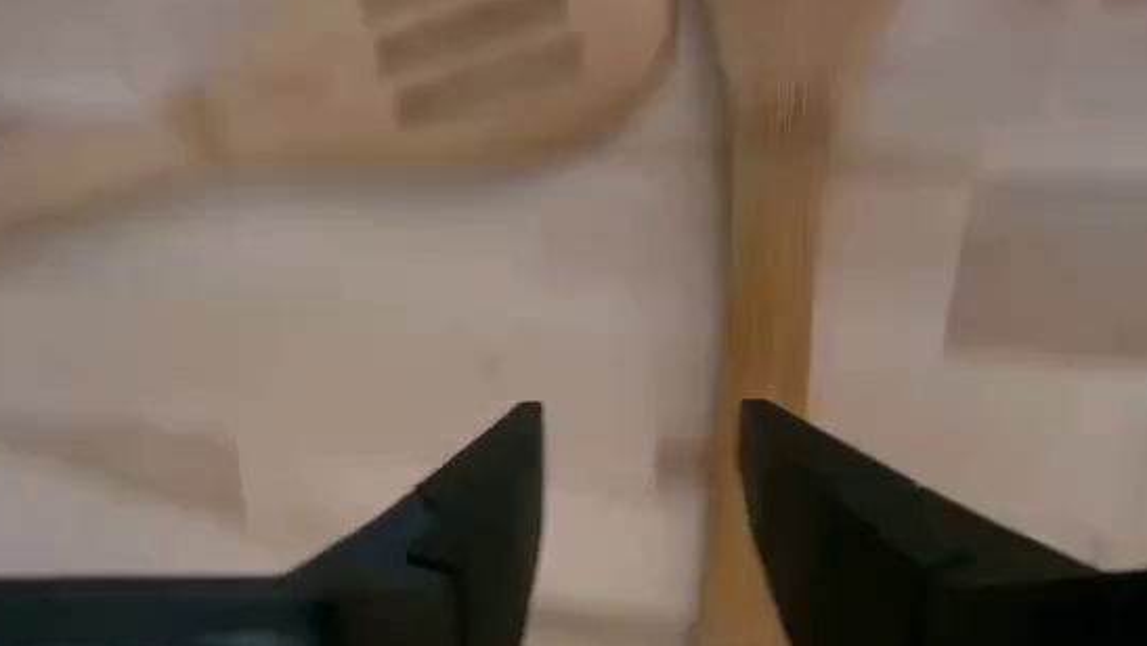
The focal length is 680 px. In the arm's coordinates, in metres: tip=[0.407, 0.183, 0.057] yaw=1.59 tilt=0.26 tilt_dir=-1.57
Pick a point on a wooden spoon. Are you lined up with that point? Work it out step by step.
Wooden spoon: at (772, 246)
Spot straight below the gripper: (698, 299)
Error right in the image ≈ 0.016 m
Error up in the image ≈ 0.016 m
Image right, in the arm's axes = (cos(yaw), sin(yaw)) = (cos(1.59), sin(1.59)) = (-0.019, 1.000)
Image up, in the arm's axes = (-sin(yaw), cos(yaw)) = (-1.000, -0.019)
Move = error right * image right + error up * image up = 0.016 * (-0.019, 1.000) + 0.016 * (-1.000, -0.019) = (-0.016, 0.016) m
New position = tip + move = (0.407, 0.183) + (-0.016, 0.016) = (0.391, 0.199) m
Distance to move = sqrt((-0.016)^2 + 0.016^2) = 0.023 m
Lined up (within 0.02 m)? 0.023 >= 0.02, so no
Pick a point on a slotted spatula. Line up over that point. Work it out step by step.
Slotted spatula: at (460, 36)
Spot straight below the gripper: (698, 299)
Error right in the image ≈ -0.056 m
Error up in the image ≈ 0.060 m
Image right, in the arm's axes = (cos(yaw), sin(yaw)) = (cos(1.59), sin(1.59)) = (-0.019, 1.000)
Image up, in the arm's axes = (-sin(yaw), cos(yaw)) = (-1.000, -0.019)
Move = error right * image right + error up * image up = -0.056 * (-0.019, 1.000) + 0.060 * (-1.000, -0.019) = (-0.059, -0.057) m
New position = tip + move = (0.407, 0.183) + (-0.059, -0.057) = (0.348, 0.126) m
Distance to move = sqrt((-0.059)^2 + (-0.057)^2) = 0.082 m
Lined up before the move (within 0.02 m)? 0.082 >= 0.02, so no
